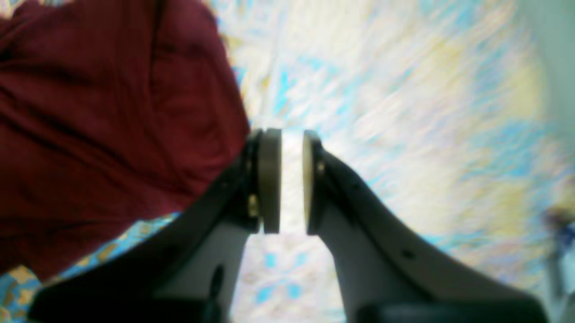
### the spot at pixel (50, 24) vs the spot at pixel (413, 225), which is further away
The spot at pixel (413, 225) is deeper.

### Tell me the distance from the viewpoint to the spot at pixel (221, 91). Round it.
It's about 0.21 m away.

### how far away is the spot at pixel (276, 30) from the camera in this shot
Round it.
About 0.23 m from the camera.

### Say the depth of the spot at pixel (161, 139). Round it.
0.19 m, roughly.

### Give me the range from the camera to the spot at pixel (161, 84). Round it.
The depth is 0.19 m.

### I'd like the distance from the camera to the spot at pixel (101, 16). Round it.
The depth is 0.18 m.

